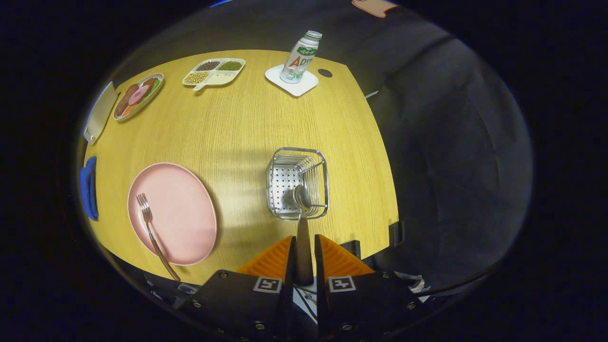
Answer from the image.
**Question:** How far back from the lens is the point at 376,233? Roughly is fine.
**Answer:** Close to 37 cm.

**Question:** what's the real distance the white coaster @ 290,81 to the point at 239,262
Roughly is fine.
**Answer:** ~51 cm

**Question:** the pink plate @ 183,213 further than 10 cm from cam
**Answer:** yes

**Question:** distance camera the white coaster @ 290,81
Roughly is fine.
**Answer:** Maybe 36 cm.

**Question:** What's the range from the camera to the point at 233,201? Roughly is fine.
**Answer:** About 26 cm.

